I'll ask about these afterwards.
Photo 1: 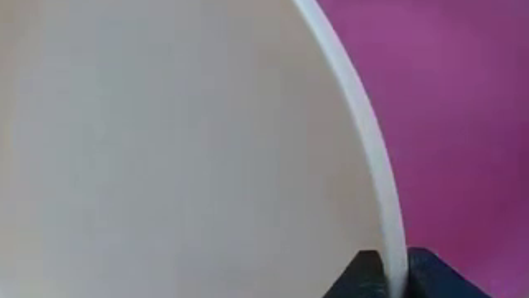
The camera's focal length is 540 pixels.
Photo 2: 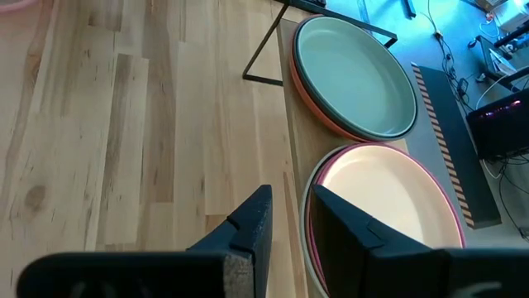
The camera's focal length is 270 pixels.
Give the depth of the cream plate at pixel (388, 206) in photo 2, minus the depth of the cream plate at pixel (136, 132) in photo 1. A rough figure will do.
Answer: 15 centimetres
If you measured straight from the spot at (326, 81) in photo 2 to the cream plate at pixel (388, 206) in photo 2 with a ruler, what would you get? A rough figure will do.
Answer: 17 centimetres
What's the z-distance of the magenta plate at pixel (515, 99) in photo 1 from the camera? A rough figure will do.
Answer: 18 centimetres
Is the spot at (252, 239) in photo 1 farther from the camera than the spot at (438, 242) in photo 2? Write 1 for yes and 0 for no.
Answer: 0
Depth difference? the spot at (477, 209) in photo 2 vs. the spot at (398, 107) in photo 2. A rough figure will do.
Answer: 175 centimetres
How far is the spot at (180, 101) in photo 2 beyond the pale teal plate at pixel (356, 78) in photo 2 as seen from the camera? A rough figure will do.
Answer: 6 centimetres
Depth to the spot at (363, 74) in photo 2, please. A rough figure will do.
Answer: 38 centimetres
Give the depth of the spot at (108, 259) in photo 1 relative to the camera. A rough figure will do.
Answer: 17 centimetres
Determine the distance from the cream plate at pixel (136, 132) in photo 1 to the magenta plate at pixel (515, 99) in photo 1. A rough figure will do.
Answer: 12 centimetres
